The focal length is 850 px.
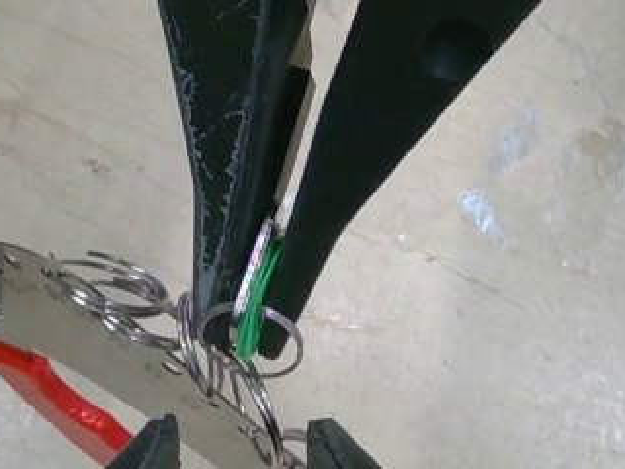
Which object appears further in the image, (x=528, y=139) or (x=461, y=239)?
(x=528, y=139)

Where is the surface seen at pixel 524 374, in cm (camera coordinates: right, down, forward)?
(7.8, 5.2, 32.1)

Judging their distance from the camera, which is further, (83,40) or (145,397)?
(83,40)

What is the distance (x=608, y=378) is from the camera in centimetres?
32.2

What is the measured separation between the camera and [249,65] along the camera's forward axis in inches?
4.27

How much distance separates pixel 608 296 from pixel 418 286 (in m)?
0.07

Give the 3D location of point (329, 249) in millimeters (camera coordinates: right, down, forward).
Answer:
(2, 2, 132)

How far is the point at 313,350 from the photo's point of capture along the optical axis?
0.32 meters

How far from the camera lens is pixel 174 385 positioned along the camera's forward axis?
0.17m

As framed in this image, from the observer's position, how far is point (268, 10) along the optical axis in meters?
0.10

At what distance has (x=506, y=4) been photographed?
9.2cm

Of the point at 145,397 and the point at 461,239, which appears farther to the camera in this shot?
the point at 461,239

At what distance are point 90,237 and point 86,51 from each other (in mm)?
98

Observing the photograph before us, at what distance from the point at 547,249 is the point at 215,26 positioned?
26.6 cm

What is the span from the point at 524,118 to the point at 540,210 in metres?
0.05

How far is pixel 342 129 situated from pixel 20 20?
324 millimetres

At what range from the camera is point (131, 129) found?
364 millimetres

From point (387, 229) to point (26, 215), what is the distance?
0.485ft

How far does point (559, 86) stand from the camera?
0.39 m

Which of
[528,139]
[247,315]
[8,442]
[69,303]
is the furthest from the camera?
[528,139]

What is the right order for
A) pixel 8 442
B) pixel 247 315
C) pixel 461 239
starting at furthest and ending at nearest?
pixel 461 239, pixel 8 442, pixel 247 315

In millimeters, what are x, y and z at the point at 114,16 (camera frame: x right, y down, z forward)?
(-94, -102, 395)

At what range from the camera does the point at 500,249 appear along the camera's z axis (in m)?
0.35
